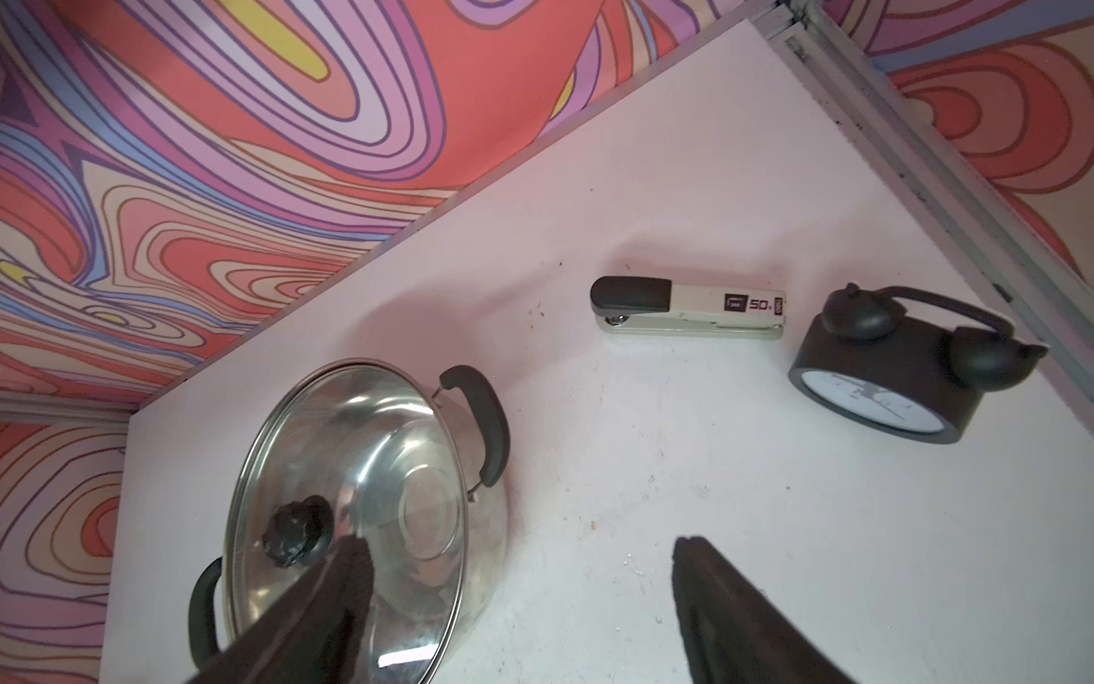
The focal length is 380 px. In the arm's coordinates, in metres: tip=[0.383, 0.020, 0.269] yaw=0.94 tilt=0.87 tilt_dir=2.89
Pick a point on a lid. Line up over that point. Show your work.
Lid: pixel (351, 466)
Going straight down, the gripper lands at: (652, 504)
Error right in the image ≈ -0.321 m
Error up in the image ≈ 0.029 m
Image right, in the arm's axes = (cos(yaw), sin(yaw)) = (cos(0.94), sin(0.94)) = (0.590, 0.808)
Image up, in the arm's axes = (-sin(yaw), cos(yaw)) = (-0.808, 0.590)
Move = error right · image right + error up · image up = -0.321 · (0.590, 0.808) + 0.029 · (-0.808, 0.590) = (-0.213, -0.242) m
Goal = tip + move = (0.383, 0.020) + (-0.213, -0.242) = (0.170, -0.222) m
Length of the move = √((-0.213)² + (-0.242)²) = 0.322 m
Lined up before the move (within 0.02 m)? 0.322 ≥ 0.02, so no
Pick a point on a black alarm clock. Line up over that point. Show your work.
Black alarm clock: pixel (902, 374)
Going straight down, the gripper lands at: (652, 504)
Error right in the image ≈ 0.149 m
Error up in the image ≈ 0.071 m
Image right, in the arm's axes = (cos(yaw), sin(yaw)) = (cos(0.94), sin(0.94)) = (0.590, 0.808)
Image up, in the arm's axes = (-sin(yaw), cos(yaw)) = (-0.808, 0.590)
Move = error right · image right + error up · image up = 0.149 · (0.590, 0.808) + 0.071 · (-0.808, 0.590) = (0.031, 0.162) m
Goal = tip + move = (0.383, 0.020) + (0.031, 0.162) = (0.414, 0.182) m
Length of the move = √(0.031² + 0.162²) = 0.165 m
Lined up before the move (within 0.02 m)? 0.165 ≥ 0.02, so no
